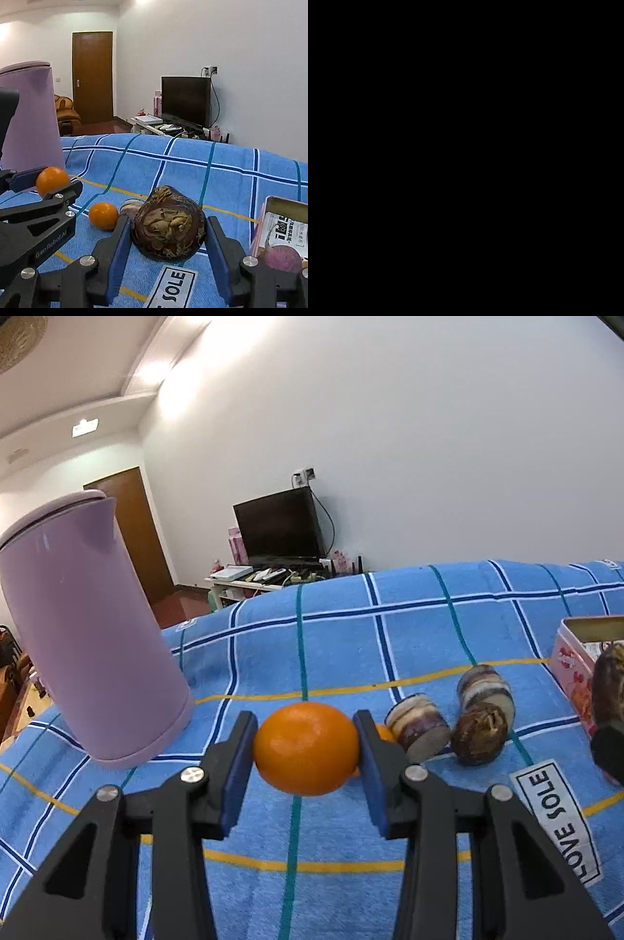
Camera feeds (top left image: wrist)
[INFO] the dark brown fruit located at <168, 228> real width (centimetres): 4.3
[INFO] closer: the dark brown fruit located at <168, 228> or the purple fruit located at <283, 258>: dark brown fruit
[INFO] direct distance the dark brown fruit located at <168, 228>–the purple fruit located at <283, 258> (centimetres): 11.3
